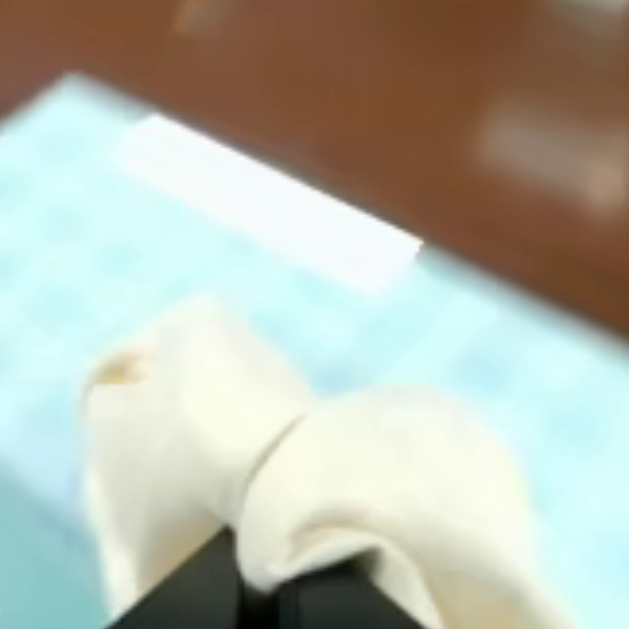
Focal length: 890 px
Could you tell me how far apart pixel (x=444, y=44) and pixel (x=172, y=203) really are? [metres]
~0.350 metres
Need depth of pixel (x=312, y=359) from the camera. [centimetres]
~71.2 centimetres
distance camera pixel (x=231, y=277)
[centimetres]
~77.5 centimetres
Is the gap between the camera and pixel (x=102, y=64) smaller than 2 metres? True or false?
True
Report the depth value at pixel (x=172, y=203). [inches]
~33.0 inches
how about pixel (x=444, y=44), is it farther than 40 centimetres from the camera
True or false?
True
